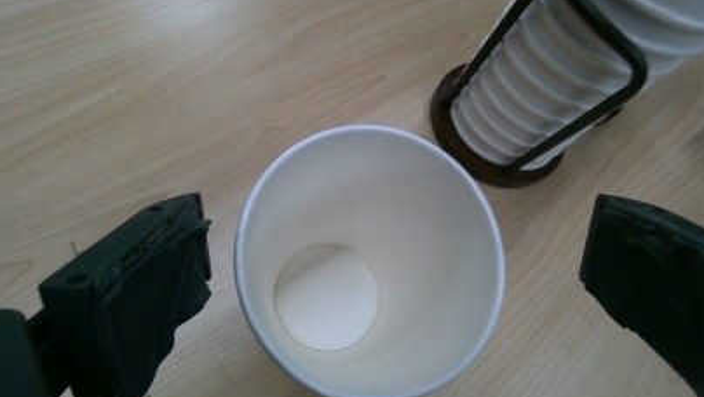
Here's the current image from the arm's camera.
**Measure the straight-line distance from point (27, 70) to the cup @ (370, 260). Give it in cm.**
approx. 23.8 centimetres

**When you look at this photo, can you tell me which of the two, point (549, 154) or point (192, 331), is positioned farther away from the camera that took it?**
point (549, 154)

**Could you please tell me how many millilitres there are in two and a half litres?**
2500 millilitres

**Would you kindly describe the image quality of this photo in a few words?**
Slightly soft and grainy

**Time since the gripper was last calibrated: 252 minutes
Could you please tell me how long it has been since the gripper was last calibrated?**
252 minutes

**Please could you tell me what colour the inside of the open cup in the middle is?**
White

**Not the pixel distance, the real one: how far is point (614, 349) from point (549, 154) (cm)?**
approx. 13.3 centimetres

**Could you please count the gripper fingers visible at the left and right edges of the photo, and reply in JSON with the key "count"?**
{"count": 2}

